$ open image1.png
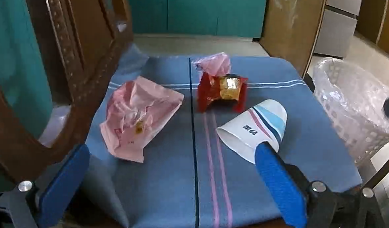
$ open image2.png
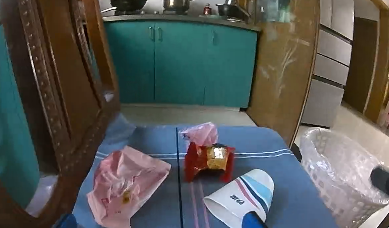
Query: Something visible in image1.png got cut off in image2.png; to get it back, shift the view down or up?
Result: Down.
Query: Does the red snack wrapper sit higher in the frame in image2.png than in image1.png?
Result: No.
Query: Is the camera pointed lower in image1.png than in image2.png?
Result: Yes.
